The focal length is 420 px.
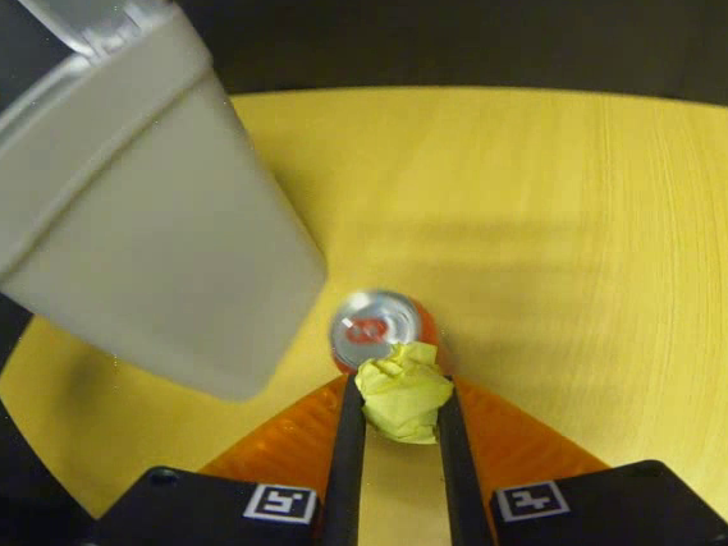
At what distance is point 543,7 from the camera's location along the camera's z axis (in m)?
0.295

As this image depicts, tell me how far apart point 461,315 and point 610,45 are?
0.351 metres

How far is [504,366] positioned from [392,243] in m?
0.169

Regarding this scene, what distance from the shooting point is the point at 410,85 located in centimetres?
49.0

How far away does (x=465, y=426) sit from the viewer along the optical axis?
0.117 metres

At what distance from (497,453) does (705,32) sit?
455mm

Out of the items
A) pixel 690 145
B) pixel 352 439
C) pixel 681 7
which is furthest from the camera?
pixel 690 145

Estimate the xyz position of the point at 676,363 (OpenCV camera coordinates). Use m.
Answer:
(0.236, 0.092, 0.242)

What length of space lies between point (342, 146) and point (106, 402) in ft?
1.526

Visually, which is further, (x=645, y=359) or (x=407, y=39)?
(x=407, y=39)

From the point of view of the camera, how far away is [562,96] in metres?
0.408

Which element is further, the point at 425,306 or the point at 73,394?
the point at 73,394

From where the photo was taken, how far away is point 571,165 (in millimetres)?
363

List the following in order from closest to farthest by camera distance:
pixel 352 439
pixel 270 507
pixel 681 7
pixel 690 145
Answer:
pixel 270 507 < pixel 352 439 < pixel 681 7 < pixel 690 145

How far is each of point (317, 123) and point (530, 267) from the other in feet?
1.203

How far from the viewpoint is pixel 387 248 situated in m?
0.390

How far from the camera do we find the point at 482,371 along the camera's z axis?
0.301 m

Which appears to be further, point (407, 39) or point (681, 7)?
point (407, 39)

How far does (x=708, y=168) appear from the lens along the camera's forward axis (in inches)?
11.77

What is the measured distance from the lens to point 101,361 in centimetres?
43.3

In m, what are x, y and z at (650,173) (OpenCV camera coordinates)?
(0.287, -0.101, 0.325)

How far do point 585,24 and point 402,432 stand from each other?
1.416 ft

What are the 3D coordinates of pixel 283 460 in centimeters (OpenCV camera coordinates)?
(-2.2, 5.9, 10.0)
